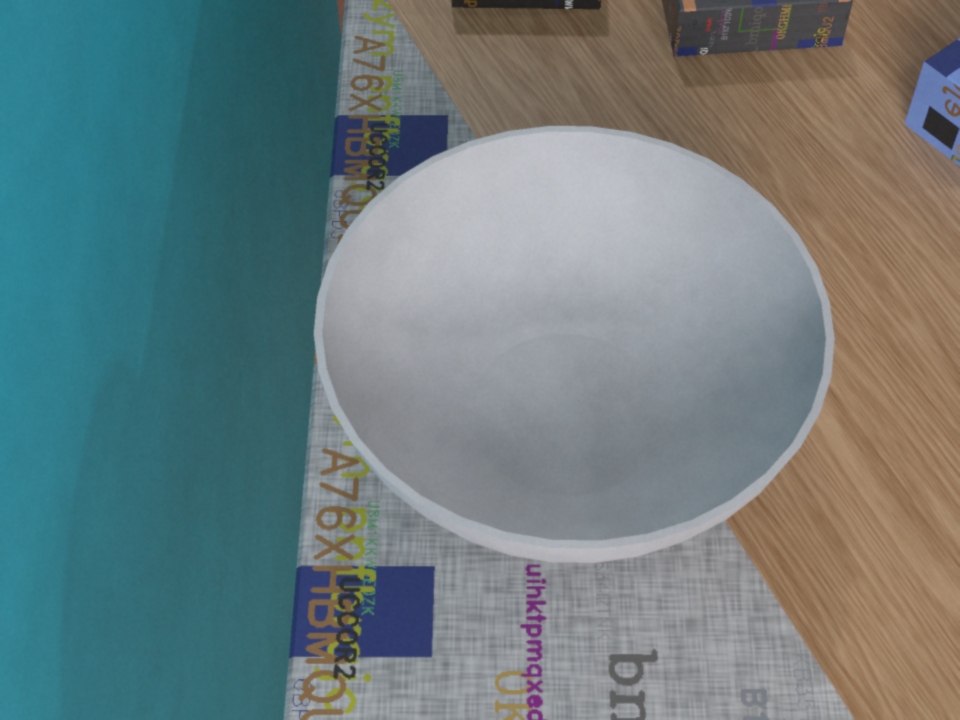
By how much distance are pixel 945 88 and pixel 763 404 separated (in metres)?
0.183

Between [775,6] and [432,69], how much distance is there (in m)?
0.160

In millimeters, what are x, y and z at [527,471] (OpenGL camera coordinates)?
(18, -43, -597)

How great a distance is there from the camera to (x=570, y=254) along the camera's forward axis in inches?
25.05

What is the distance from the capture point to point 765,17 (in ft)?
2.329

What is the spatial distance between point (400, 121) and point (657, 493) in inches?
8.82

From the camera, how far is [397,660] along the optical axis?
559 millimetres

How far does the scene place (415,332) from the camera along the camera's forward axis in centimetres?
61.6

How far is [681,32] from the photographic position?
2.341 ft

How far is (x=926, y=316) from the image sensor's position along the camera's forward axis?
2.105 feet

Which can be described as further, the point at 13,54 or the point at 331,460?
the point at 331,460

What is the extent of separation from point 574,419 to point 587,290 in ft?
0.194

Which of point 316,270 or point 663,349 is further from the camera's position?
point 316,270

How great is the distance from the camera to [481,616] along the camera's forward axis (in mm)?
568

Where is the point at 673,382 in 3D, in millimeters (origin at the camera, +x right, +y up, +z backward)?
(77, -9, -618)

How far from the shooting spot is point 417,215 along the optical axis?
0.610m

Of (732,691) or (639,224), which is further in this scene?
(639,224)
